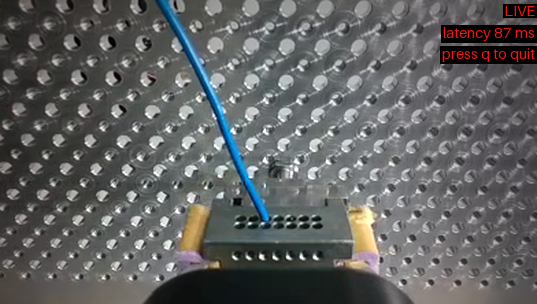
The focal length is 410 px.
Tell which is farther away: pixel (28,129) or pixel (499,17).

pixel (28,129)

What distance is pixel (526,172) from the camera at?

10.3 in

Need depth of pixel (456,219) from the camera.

11.0 in

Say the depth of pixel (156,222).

11.2 in

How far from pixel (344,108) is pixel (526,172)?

5.0 in

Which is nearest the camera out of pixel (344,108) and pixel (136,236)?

pixel (344,108)

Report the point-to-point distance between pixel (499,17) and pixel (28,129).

11.0 in

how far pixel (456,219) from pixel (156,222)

8.1 in

